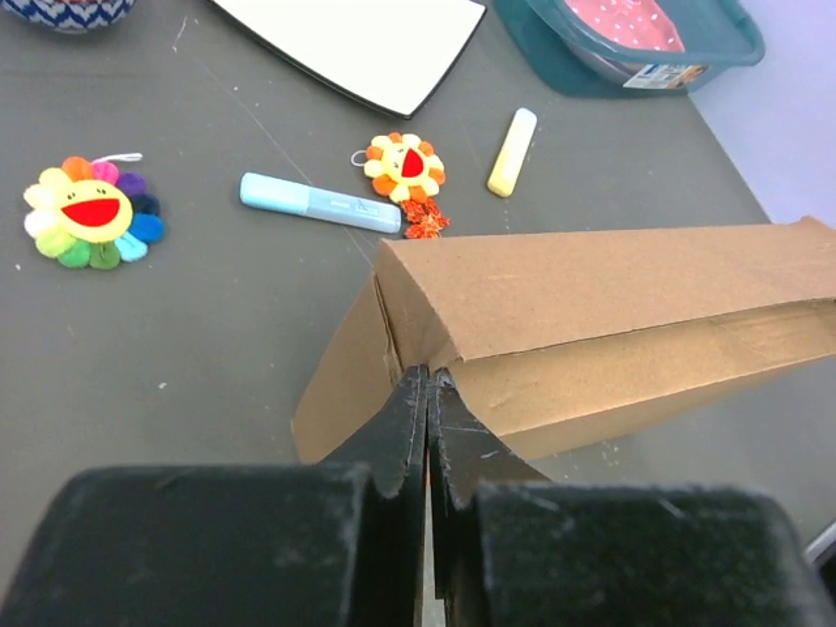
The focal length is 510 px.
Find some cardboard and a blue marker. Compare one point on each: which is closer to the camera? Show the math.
Cardboard: at (576, 338), depth ≈ 15.2 cm
Blue marker: at (263, 192), depth ≈ 35.3 cm
Compare the depths: 15.2 < 35.3
Closer: cardboard
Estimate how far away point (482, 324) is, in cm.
14.5
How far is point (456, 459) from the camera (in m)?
0.082
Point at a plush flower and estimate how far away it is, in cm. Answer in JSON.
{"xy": [94, 216], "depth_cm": 30.2}
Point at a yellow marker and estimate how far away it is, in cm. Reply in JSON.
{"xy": [515, 146], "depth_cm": 48.4}
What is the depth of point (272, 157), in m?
0.388
